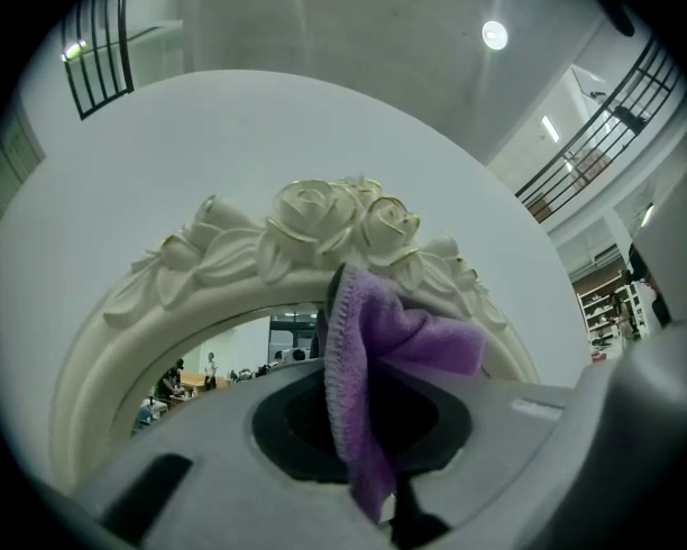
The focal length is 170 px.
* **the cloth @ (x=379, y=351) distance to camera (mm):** 100
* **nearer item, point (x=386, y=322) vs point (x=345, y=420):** point (x=345, y=420)
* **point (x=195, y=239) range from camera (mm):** 75
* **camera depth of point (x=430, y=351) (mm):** 98
